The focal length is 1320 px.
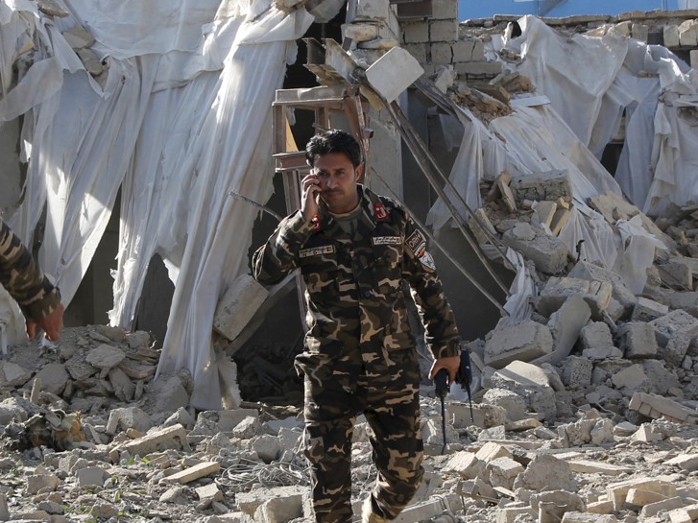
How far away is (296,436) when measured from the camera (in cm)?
777

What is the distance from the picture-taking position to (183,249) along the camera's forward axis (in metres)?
9.56

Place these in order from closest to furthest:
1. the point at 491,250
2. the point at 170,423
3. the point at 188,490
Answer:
1. the point at 188,490
2. the point at 170,423
3. the point at 491,250

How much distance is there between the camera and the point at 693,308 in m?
10.9

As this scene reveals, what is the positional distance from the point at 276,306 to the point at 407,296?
21.2 feet

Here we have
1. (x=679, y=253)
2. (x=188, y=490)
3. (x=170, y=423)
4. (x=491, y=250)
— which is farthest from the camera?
(x=679, y=253)

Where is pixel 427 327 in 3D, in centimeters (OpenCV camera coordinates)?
(28, 24, 475)

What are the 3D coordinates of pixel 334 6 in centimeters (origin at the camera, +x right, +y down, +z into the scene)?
(-11, -193, 997)

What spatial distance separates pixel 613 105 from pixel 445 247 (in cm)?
536

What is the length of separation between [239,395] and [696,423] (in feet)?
10.5

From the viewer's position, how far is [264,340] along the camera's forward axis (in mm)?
11275

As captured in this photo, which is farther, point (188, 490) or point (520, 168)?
point (520, 168)

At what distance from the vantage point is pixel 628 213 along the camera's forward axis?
42.6 ft

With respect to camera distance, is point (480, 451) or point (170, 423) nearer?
point (480, 451)

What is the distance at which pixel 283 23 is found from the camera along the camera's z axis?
9.62m

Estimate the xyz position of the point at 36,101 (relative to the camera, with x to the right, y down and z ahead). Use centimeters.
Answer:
(-238, -122, 1009)

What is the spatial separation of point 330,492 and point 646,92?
1179cm

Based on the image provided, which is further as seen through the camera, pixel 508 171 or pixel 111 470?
pixel 508 171

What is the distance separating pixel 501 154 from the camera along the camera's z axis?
11.4 m

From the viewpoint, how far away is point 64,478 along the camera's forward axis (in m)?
7.14

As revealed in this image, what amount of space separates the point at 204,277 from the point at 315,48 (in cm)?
192

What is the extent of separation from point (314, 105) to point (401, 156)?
247 centimetres

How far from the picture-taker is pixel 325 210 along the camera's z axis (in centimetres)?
464
